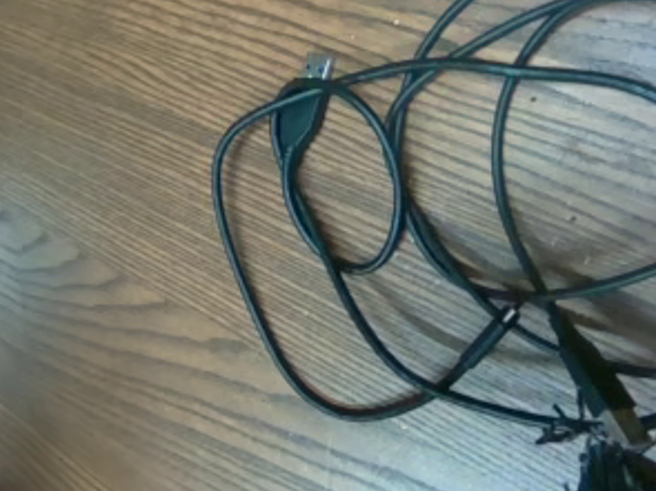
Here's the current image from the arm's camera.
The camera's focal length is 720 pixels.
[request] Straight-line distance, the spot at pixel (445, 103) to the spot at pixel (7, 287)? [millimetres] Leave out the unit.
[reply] 287
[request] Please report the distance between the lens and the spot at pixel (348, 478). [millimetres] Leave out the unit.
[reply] 330
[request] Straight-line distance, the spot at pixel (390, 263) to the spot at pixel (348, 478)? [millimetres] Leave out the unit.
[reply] 101
